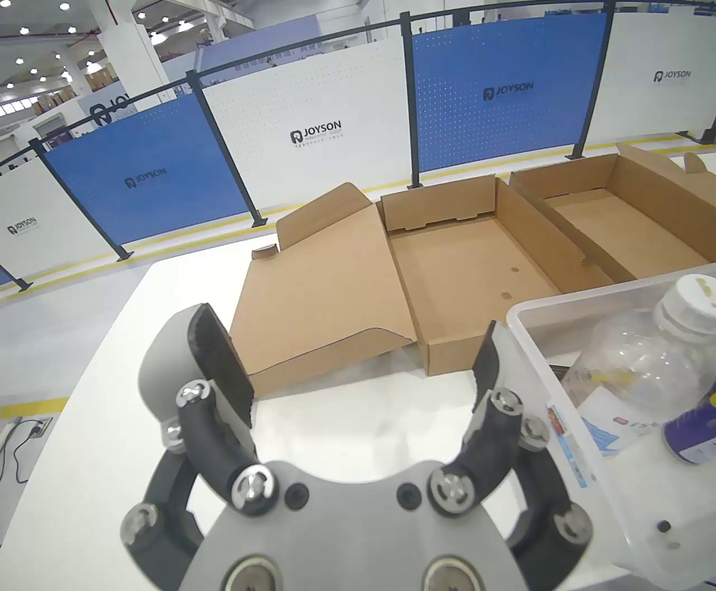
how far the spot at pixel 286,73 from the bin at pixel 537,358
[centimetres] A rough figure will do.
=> 237 cm.
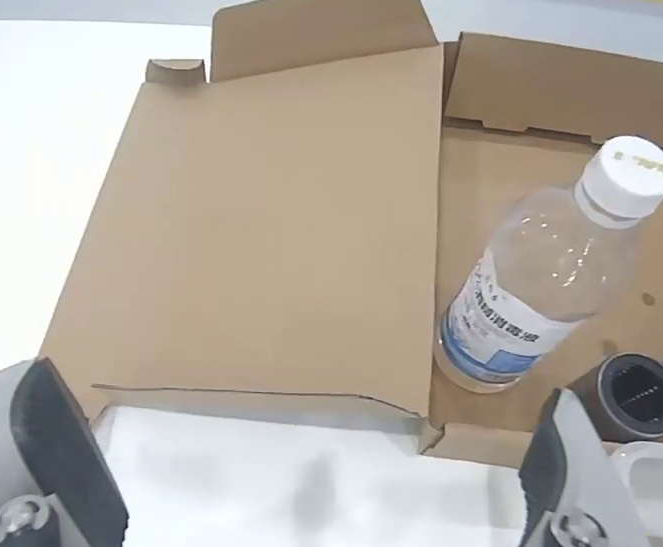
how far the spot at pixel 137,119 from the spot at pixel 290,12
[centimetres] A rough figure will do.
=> 16 cm.
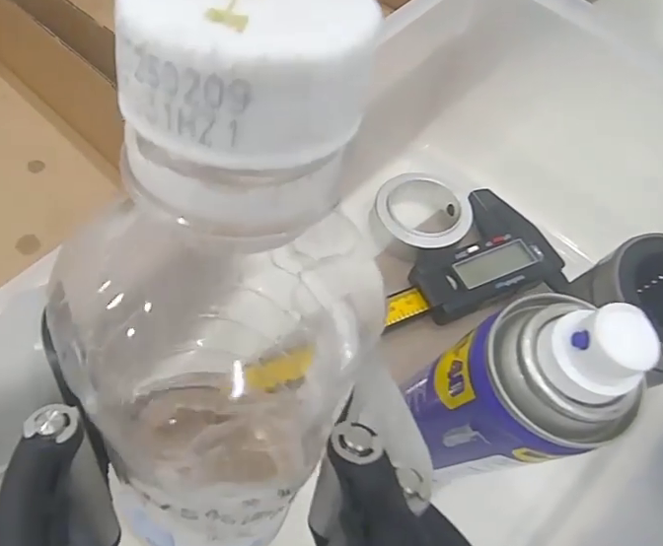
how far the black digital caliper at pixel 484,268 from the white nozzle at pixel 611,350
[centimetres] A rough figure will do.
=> 13 cm.
